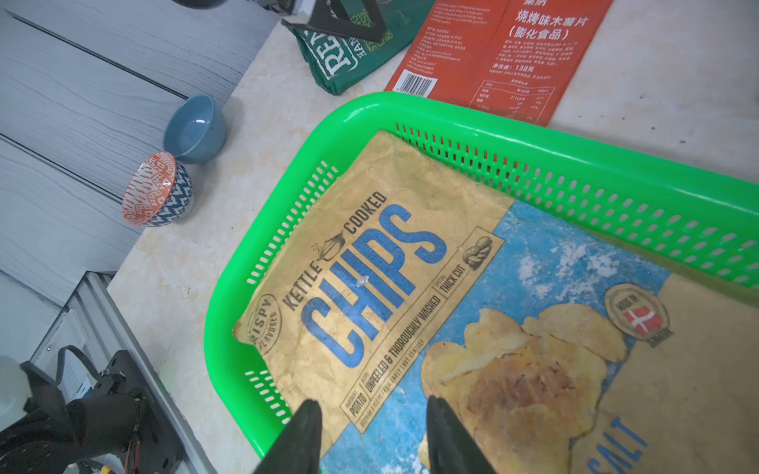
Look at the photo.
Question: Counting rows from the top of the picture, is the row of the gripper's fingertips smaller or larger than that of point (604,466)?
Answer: smaller

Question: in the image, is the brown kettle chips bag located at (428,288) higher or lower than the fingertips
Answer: higher

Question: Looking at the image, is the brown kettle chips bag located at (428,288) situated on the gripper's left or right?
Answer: right

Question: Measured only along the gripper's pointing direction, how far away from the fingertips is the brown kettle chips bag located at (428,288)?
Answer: about 8.2 cm

